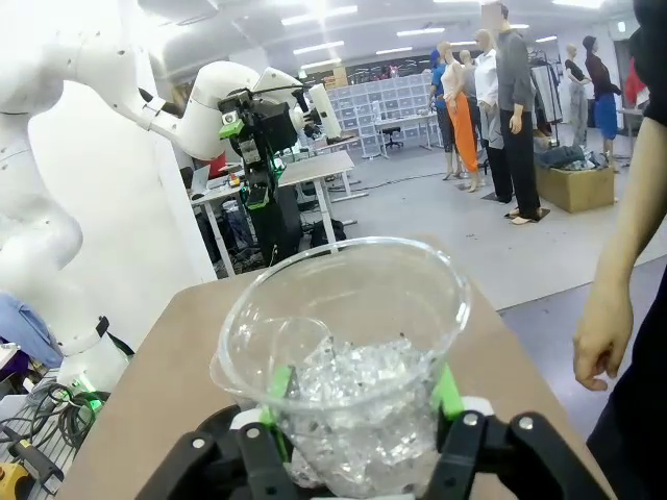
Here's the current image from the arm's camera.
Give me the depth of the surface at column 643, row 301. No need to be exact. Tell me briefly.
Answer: Its depth is about 5 ft.
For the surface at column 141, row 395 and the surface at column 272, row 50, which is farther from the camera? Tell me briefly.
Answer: The surface at column 272, row 50, it's more distant.
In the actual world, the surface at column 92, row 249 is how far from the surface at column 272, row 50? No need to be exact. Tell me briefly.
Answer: Somewhere around 16 ft.
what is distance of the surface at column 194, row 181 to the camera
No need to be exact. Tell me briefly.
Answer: The surface at column 194, row 181 sits about 9 ft away.
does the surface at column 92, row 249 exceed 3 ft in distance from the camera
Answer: Yes.
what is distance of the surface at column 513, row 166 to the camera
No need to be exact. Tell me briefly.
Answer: I'd say 9 ft.
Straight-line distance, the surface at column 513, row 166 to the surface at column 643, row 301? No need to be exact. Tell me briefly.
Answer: Looks like 5 ft.
